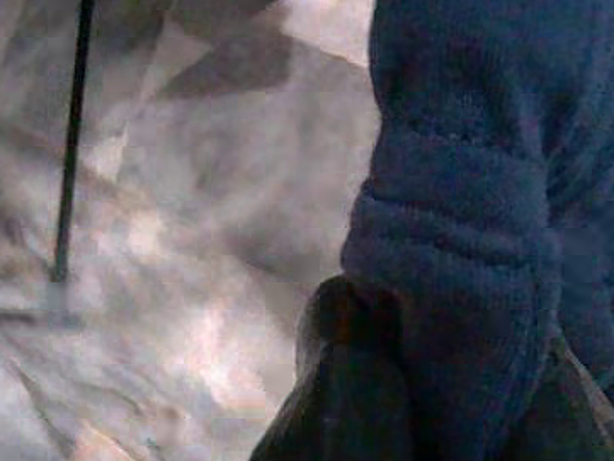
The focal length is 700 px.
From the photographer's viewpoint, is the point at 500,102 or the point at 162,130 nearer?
the point at 500,102

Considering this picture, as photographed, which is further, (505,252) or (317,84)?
(317,84)

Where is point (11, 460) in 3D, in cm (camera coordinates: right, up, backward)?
(-40.9, -32.0, -98.5)

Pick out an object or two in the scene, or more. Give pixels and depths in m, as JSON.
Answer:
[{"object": "cloth", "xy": [483, 198], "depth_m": 0.066}]

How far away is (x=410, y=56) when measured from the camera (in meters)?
0.072

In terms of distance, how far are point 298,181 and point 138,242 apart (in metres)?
0.246

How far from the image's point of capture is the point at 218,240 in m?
0.935

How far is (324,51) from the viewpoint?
94.6cm

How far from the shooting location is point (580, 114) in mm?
75

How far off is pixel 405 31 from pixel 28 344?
3.438 feet

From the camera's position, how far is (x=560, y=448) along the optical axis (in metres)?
0.058

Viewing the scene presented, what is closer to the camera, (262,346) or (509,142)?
(509,142)

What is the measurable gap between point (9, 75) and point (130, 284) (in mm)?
439

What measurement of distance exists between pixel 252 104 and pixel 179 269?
24.4 centimetres

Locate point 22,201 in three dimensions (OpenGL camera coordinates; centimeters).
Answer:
(-42.2, 4.1, -109.1)

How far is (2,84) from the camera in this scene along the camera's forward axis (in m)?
1.172

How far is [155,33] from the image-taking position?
1.069 m

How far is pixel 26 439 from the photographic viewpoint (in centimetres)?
98.2
